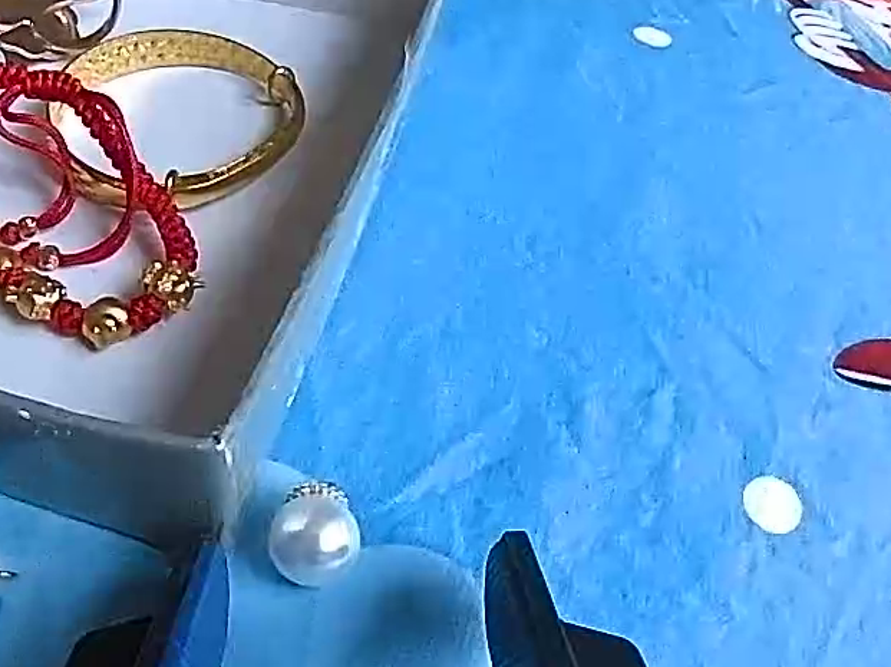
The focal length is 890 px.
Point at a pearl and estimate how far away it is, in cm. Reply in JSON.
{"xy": [314, 534], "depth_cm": 12.7}
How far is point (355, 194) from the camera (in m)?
0.142
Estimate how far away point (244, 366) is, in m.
0.153
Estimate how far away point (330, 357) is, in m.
0.161
